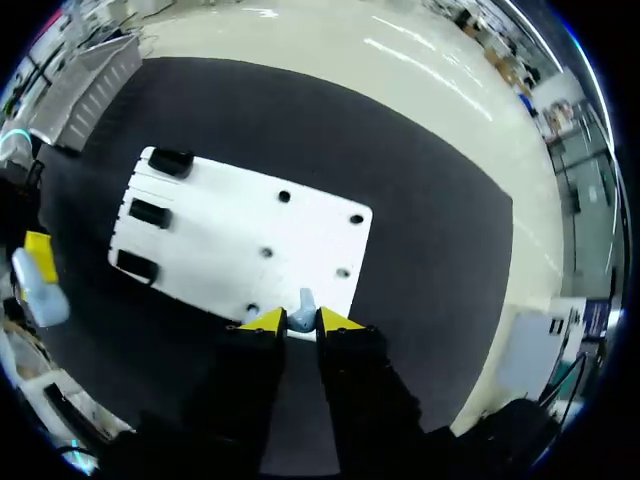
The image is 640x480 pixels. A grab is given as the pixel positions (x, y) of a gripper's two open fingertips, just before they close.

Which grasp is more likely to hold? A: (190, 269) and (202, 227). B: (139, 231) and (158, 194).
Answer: B

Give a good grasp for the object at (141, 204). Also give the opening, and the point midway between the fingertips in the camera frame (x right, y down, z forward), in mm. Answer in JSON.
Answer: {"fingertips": [[148, 233], [160, 196]], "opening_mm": 43, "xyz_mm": [-170, -21, 187]}

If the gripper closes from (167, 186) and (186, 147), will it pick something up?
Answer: Yes

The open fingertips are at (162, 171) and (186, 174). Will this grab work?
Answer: No

